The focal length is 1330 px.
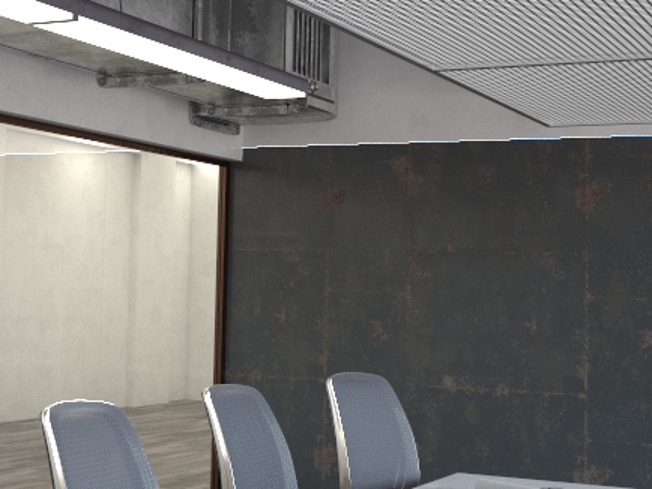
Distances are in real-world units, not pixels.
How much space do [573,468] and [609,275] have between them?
125 cm

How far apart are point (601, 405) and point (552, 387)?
328 mm

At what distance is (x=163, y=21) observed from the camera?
6.79 m

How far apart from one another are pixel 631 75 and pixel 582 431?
13.7 feet

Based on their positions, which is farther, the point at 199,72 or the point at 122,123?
the point at 122,123

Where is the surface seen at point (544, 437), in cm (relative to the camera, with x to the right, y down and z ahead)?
(139, 123, 872)

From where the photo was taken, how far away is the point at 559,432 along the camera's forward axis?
8.68 meters

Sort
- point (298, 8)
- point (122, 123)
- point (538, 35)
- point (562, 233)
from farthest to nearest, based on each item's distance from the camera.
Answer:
point (562, 233) > point (122, 123) > point (538, 35) > point (298, 8)

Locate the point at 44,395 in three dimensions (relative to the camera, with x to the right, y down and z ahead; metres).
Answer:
(-1.63, 0.88, 7.67)

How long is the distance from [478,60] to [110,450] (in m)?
1.84

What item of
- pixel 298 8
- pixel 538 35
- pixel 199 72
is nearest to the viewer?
pixel 298 8

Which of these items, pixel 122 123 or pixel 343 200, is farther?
pixel 343 200

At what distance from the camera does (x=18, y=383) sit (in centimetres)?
745

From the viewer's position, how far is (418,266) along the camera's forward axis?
9.10 metres

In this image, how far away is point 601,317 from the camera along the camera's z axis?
8.60 meters

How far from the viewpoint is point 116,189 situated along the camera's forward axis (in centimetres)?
836

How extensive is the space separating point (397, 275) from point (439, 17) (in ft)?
17.5

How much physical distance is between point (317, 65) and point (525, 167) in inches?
70.2

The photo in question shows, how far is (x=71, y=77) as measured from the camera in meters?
7.67

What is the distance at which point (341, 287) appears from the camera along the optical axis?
932 cm

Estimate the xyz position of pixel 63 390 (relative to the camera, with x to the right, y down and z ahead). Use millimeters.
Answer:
(-1554, 868, 7848)

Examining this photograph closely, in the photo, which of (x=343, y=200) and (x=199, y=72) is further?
(x=343, y=200)

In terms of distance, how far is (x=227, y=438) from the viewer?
454 centimetres
